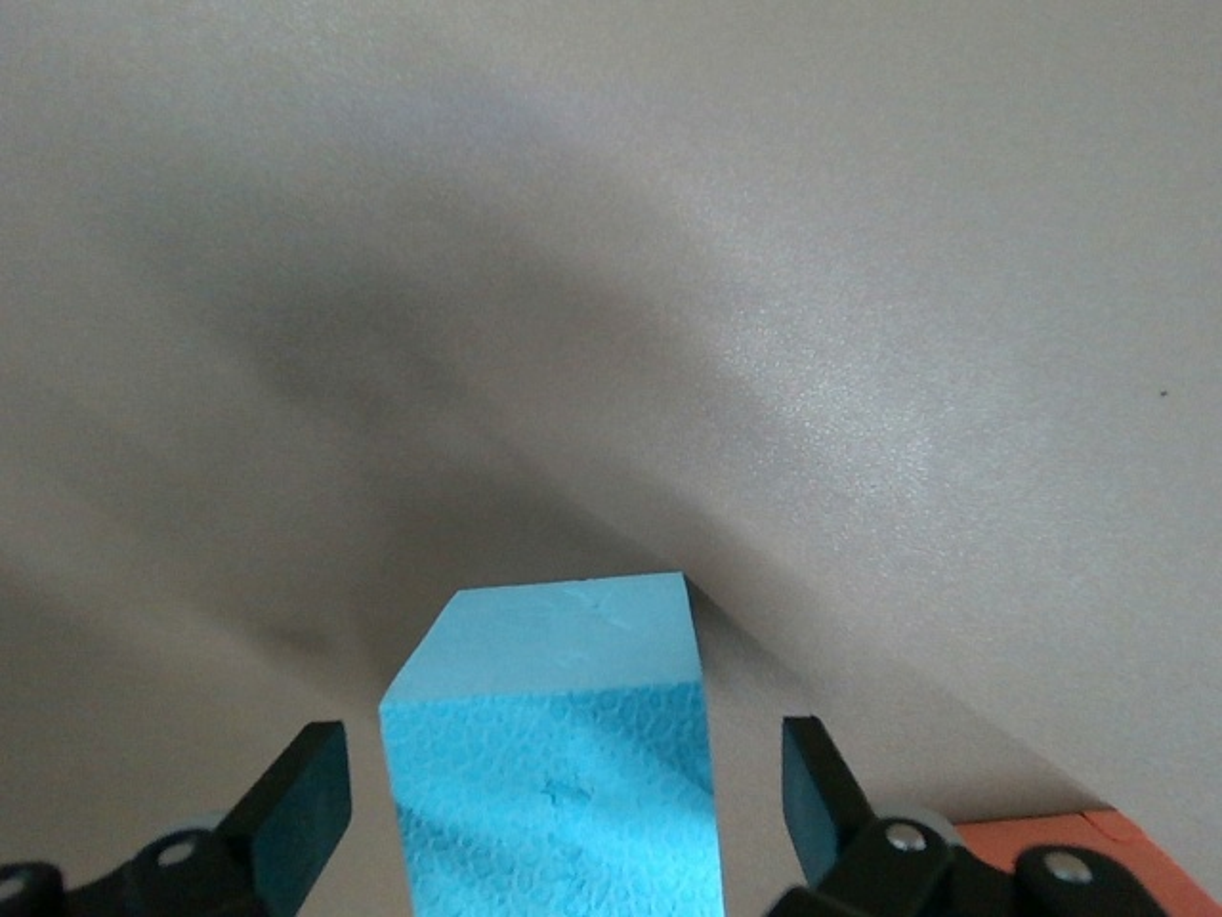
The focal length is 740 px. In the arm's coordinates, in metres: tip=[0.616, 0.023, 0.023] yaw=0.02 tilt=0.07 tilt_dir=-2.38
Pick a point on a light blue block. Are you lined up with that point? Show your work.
Light blue block: at (545, 730)
Going straight down, the gripper lands at: (566, 730)
Offset right in the picture ≈ 0.000 m
Offset up in the picture ≈ 0.018 m
Picture right, in the arm's axes = (cos(yaw), sin(yaw)) = (cos(0.02), sin(0.02)) = (1.000, 0.020)
Picture up, in the arm's axes = (-sin(yaw), cos(yaw)) = (-0.020, 1.000)
Move = offset right * picture right + offset up * picture up = 0.000 * (1.000, 0.020) + 0.018 * (-0.020, 1.000) = (0.000, 0.018) m
Target = tip + move = (0.616, 0.023) + (0.000, 0.018) = (0.616, 0.041) m
Distance to move = sqrt(0.000^2 + 0.018^2) = 0.018 m
Lined up (within 0.02 m)? 0.018 < 0.02, so yes
